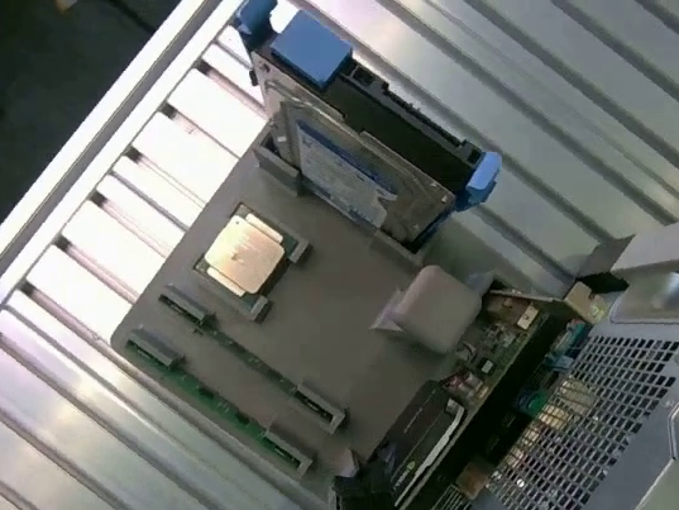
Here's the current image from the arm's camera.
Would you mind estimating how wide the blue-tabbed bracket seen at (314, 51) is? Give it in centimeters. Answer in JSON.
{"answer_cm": 2.6}
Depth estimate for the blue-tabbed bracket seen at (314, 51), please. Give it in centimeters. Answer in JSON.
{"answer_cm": 19.3}
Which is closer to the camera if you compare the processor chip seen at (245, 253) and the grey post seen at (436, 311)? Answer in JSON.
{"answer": "grey post"}
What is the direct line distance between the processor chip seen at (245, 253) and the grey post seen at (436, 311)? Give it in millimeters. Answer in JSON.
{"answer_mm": 163}
